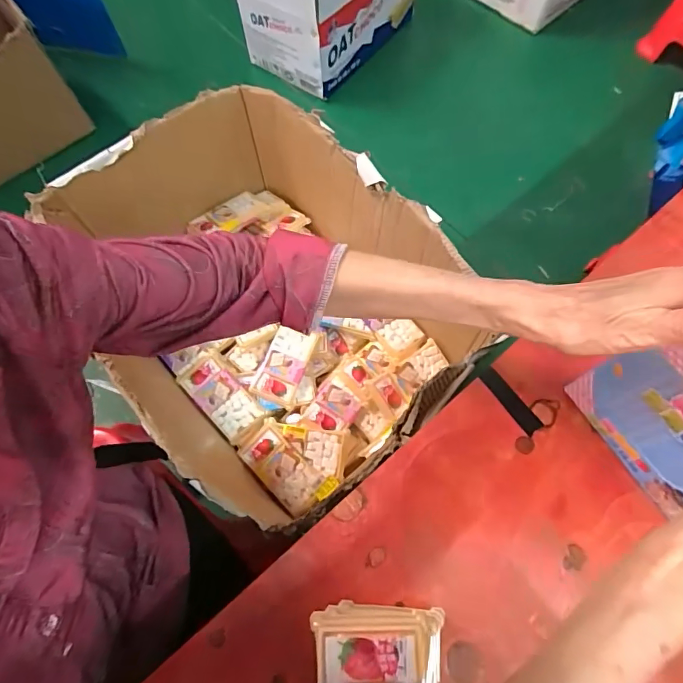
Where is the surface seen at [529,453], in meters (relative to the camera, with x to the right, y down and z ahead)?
(0.162, 0.096, 0.380)

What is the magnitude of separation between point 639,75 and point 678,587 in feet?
5.914

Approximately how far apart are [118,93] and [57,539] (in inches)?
75.14

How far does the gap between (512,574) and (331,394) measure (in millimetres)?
410

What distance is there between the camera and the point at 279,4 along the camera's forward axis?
4.279 ft

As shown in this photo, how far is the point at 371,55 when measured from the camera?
162.2cm

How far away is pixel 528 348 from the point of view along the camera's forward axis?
1.357ft

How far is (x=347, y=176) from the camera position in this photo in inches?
26.16

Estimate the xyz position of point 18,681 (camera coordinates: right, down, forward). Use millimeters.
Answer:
(-242, 255, 332)

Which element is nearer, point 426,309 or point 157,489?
point 426,309

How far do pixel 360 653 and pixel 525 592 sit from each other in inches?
5.54

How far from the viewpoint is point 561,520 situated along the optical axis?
1.179 ft

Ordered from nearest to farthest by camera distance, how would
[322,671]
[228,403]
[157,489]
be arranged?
[322,671], [157,489], [228,403]

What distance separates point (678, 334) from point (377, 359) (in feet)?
1.679

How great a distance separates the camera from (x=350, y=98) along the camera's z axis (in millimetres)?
1624

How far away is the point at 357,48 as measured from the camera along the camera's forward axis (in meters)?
1.534

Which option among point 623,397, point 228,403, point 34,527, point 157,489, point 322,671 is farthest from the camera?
point 228,403

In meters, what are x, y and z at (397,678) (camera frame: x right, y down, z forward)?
(0.035, 0.212, 0.279)

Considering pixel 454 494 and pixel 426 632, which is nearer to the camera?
pixel 426 632

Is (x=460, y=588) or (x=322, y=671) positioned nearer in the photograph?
(x=322, y=671)

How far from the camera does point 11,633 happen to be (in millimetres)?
274

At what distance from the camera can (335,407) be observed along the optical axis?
706 millimetres

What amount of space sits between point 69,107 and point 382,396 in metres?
1.353
